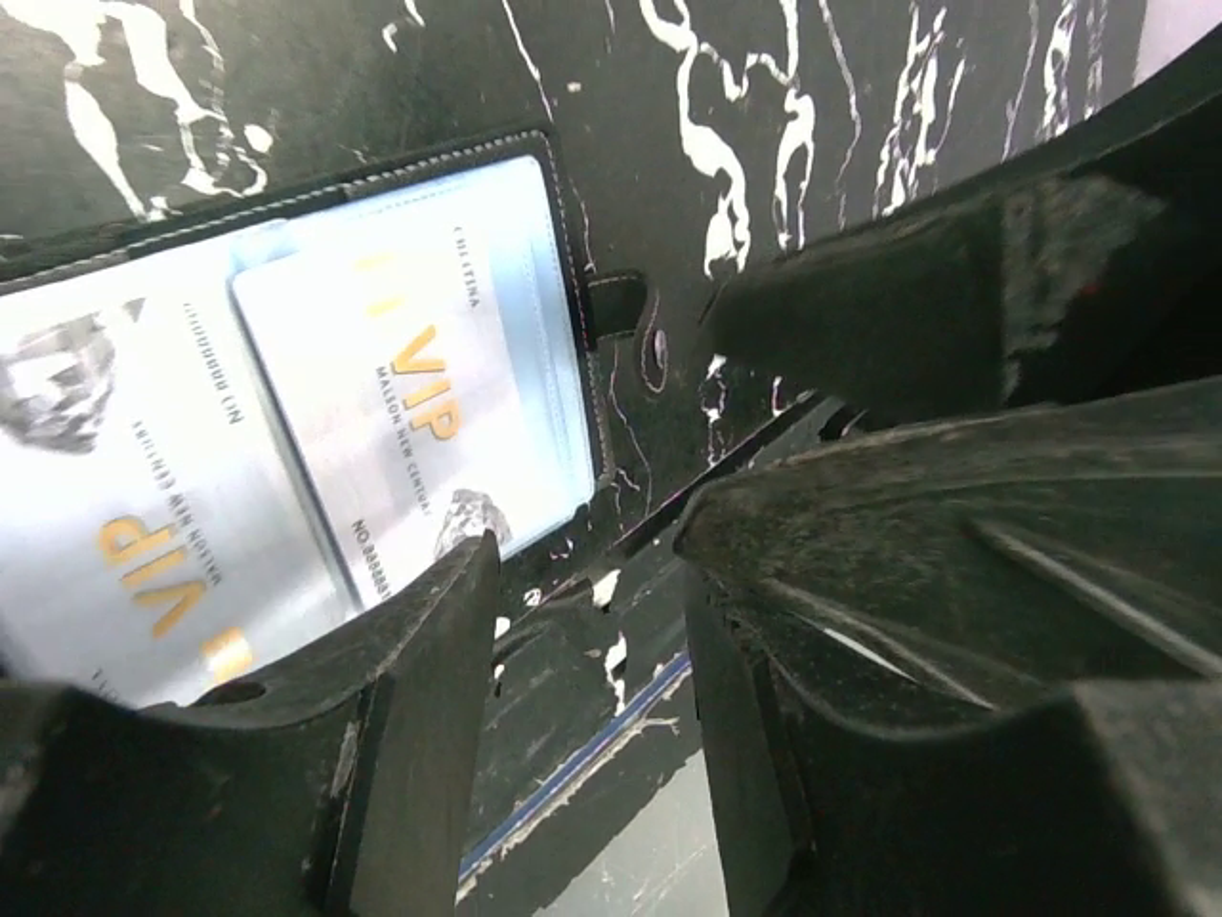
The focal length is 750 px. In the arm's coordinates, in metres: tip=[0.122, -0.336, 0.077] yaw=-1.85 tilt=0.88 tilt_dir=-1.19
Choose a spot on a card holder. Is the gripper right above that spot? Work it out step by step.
Card holder: at (270, 402)
Going straight down, the gripper lands at: (454, 488)
Error right in the image ≈ -0.039 m
Error up in the image ≈ 0.029 m
Image right, in the arm's axes = (cos(yaw), sin(yaw)) = (cos(-1.85), sin(-1.85)) = (-0.276, -0.961)
Image up, in the arm's axes = (-sin(yaw), cos(yaw)) = (0.961, -0.276)
Move = error right × image right + error up × image up = -0.039 × (-0.276, -0.961) + 0.029 × (0.961, -0.276) = (0.039, 0.029) m
Target = tip + move = (0.122, -0.336) + (0.039, 0.029) = (0.161, -0.307) m
Length of the move = √(0.039² + 0.029²) = 0.049 m
Lined up (within 0.02 m)? 0.049 ≥ 0.02, so no
